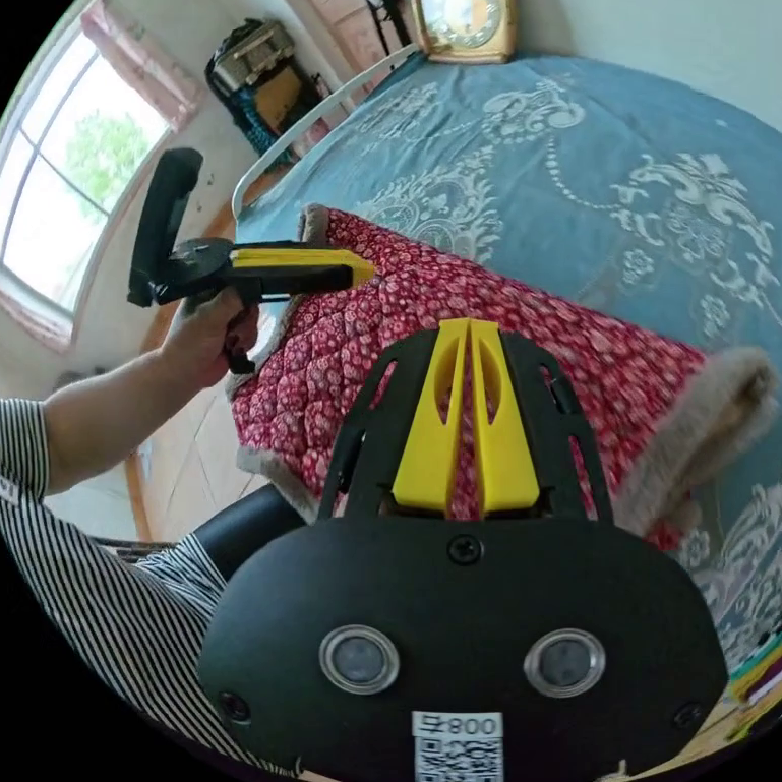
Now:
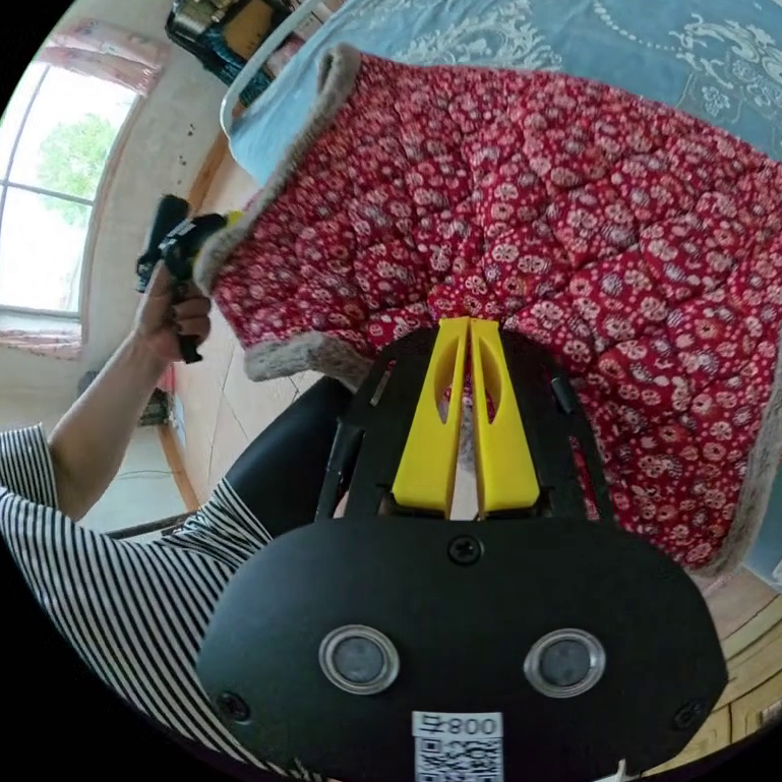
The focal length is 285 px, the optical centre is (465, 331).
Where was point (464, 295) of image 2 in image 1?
hidden
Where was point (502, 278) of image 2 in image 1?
hidden
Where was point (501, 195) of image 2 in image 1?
hidden
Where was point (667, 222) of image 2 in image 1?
hidden
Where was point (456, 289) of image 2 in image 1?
hidden
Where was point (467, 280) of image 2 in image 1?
hidden
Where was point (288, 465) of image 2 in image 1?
[243, 537]
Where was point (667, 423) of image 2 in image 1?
hidden
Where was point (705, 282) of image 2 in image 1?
hidden
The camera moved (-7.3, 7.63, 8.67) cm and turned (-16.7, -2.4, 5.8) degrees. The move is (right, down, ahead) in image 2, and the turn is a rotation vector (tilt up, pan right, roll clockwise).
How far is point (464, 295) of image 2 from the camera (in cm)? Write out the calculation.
In image 1: hidden, so can't triangulate
Depth ≈ 18.7 cm
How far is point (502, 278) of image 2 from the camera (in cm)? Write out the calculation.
In image 1: hidden, so can't triangulate
Depth ≈ 17.8 cm
